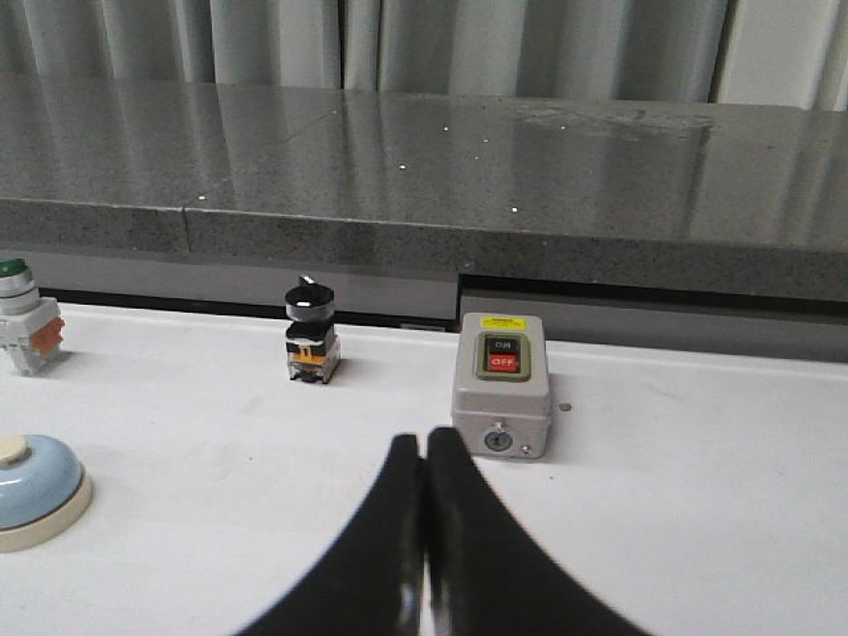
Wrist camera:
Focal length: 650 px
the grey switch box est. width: 5.5 cm
